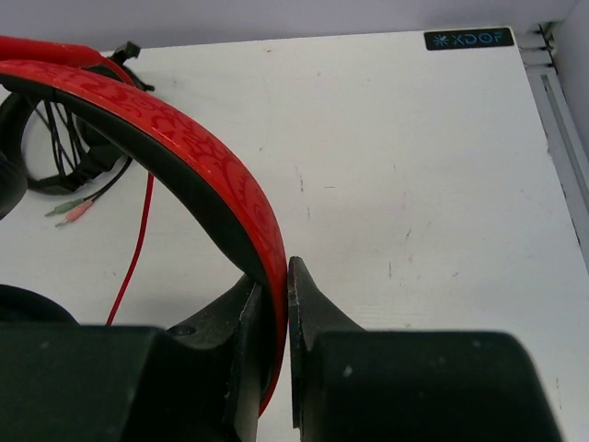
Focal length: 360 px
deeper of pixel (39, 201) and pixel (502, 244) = pixel (39, 201)
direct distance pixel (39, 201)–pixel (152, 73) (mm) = 222
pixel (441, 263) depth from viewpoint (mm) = 361
